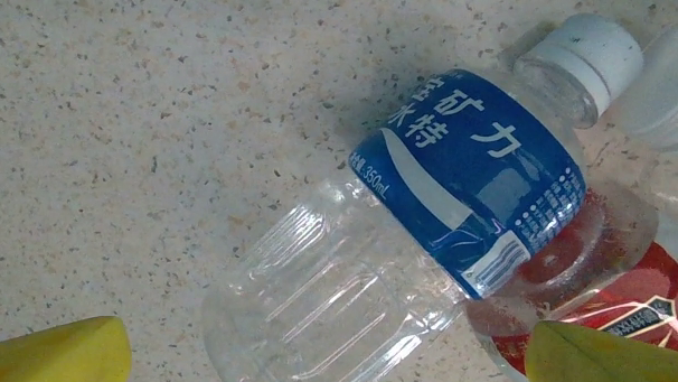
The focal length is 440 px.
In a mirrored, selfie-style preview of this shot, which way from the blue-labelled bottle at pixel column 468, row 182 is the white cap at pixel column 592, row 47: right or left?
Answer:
left
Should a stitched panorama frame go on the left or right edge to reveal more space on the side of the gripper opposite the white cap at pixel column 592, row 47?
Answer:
left
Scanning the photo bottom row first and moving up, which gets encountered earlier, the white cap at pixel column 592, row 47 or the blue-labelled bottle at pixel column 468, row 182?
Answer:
the blue-labelled bottle
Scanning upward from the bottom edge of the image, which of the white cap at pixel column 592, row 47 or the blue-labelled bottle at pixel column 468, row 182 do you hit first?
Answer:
the blue-labelled bottle
